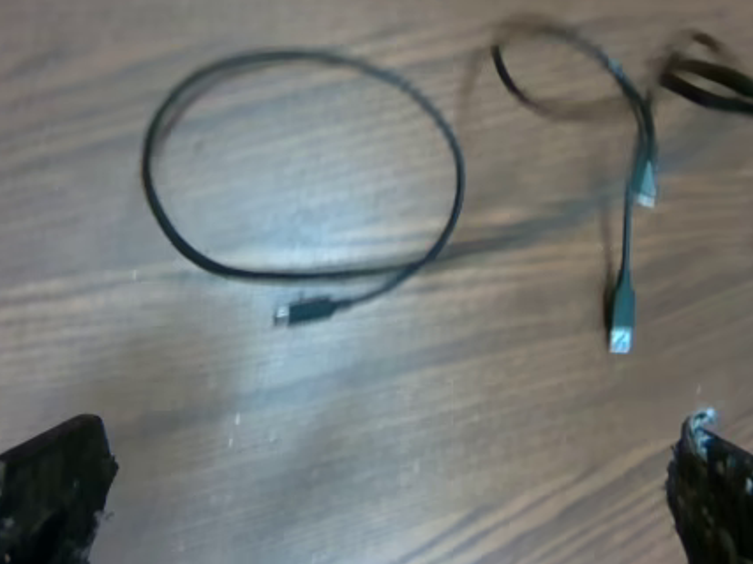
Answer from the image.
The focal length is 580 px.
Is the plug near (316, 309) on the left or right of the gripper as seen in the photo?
It's left for the plug near (316, 309).
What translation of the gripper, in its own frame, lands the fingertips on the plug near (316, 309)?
You'd move 4.4 centimeters left, 9.2 centimeters down and 19.0 centimeters forward.
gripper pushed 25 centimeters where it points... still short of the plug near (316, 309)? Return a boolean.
False
